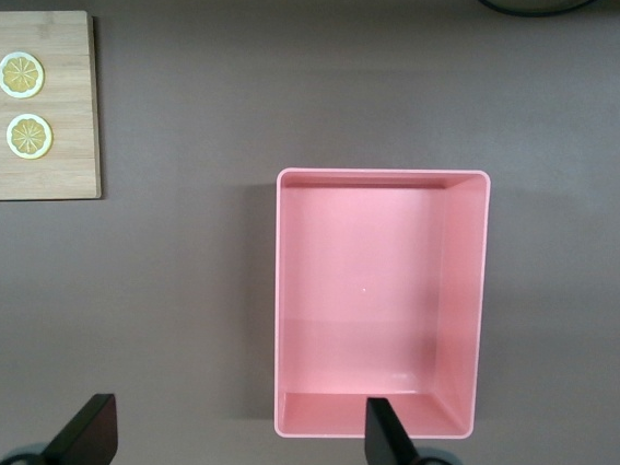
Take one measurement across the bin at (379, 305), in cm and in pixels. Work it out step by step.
True size ≈ 26.0 cm
Edge pixels: (276, 302), (481, 305)
Apparent size = sqrt((481 - 276)^2 + (305 - 302)^2) = 205 px
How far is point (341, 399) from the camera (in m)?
0.591
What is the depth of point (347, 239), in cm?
58.3
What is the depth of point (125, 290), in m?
0.595
